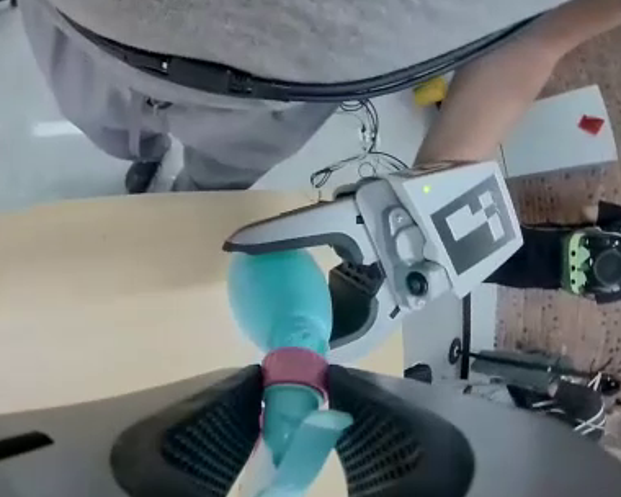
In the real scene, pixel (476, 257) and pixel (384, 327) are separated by 0.09 m, point to point.
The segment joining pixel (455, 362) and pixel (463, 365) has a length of 0.12 m.
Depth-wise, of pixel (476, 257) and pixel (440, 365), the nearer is pixel (476, 257).
